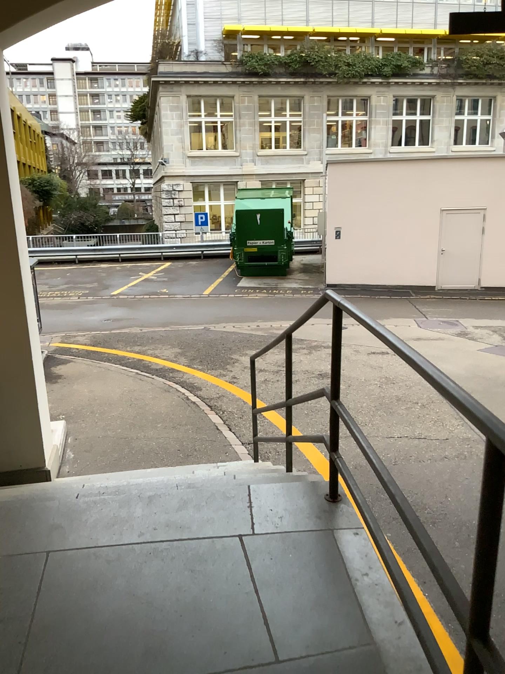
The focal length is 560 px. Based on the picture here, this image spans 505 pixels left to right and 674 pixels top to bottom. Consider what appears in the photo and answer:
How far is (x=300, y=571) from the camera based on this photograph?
6.73 ft

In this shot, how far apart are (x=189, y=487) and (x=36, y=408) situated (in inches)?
82.9

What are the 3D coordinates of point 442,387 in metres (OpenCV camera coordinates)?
(0.40, 0.12, 1.16)

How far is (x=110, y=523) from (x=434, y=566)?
4.99ft

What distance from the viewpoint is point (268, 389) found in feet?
15.9

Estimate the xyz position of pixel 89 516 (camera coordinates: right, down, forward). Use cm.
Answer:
(-70, 81, 242)

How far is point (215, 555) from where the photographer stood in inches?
84.6

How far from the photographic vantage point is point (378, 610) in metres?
1.83

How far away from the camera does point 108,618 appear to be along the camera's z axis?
1.84 m

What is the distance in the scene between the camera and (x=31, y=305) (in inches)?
167

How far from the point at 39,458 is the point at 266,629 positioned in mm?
3060

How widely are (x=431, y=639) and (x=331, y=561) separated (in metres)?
0.64

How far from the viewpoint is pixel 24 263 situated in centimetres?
412

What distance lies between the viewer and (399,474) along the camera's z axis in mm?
4570

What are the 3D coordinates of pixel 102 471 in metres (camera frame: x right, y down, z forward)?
(-1.10, 1.05, 4.14)

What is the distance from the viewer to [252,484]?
2707mm

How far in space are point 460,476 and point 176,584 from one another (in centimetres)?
329
